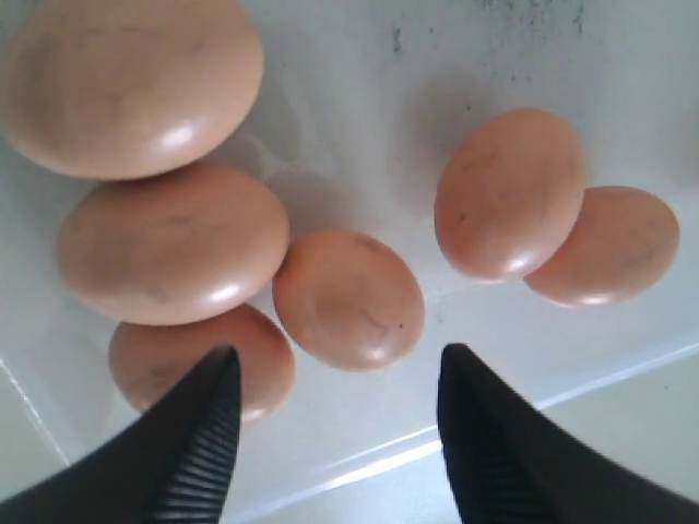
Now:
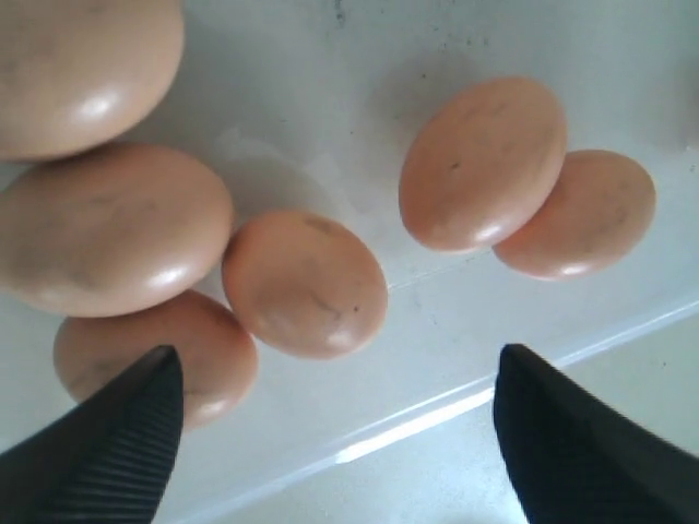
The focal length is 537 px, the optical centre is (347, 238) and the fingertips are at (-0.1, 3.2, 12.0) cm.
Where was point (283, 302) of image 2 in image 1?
[332, 317]
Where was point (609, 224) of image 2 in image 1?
[636, 259]
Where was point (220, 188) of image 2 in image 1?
[279, 209]
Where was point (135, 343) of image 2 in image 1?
[191, 350]
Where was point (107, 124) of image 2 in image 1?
[191, 150]
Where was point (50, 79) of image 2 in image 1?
[148, 110]
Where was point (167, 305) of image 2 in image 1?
[224, 316]
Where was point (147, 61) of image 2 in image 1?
[233, 95]
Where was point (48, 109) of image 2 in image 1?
[143, 137]
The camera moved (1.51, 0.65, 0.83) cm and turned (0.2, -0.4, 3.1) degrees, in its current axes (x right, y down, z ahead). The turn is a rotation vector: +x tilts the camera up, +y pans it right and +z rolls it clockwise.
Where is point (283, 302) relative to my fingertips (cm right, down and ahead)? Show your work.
Match in image 1: (332, 317)
Lens distortion: small
Without the rotation = (332, 317) rotated by (-0.2, 0.4, -3.1) degrees = (340, 319)
Shift in x = 340 − 283 = 57 px
Pixels from centre = 340 − 347 = -7 px
Depth = (focal length × move right − pixels from centre × move ahead) / shift = (537 × 1.51 − (-7) × 0.83) / 57 = (810.87 − (-5.81)) / 57 = 816.68 / 57 = 14.3 cm
Right of the camera = (x − centre x) × depth / focal length = (283 − 347) × 14.3 / 537 = -1.7 cm
Down from the camera = (y − centre y) × depth / focal length = (302 − 238) × 14.3 / 537 = 1.7 cm
Offset = (right, down, depth) − fingertips = (-1.7, 1.7, 14.3) − (-0.1, 3.2, 12.0) = (-1.6, -1.5, 2.3) cm
Between the fingers? no
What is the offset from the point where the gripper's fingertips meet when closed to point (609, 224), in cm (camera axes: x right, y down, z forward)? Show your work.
Match in image 1: (636, 259)
Lens distortion: small
Without the rotation = (636, 259) rotated by (-0.2, 0.4, -3.1) degrees = (642, 245)
Shift in x = 642 − 609 = 33 px
Pixels from centre = 642 − 347 = 295 px
Depth = (focal length × move right − pixels from centre × move ahead) / shift = (537 × 1.51 − 295 × 0.83) / 33 = (810.87 − 244.85) / 33 = 566.02 / 33 = 17.2 cm
Right of the camera = (x − centre x) × depth / focal length = (609 − 347) × 17.2 / 537 = 8.4 cm
Down from the camera = (y − centre y) × depth / focal length = (224 − 238) × 17.2 / 537 = -0.4 cm
Offset = (right, down, depth) − fingertips = (8.4, -0.4, 17.2) − (-0.1, 3.2, 12.0) = (8.5, -3.6, 5.2) cm
Between the fingers? no
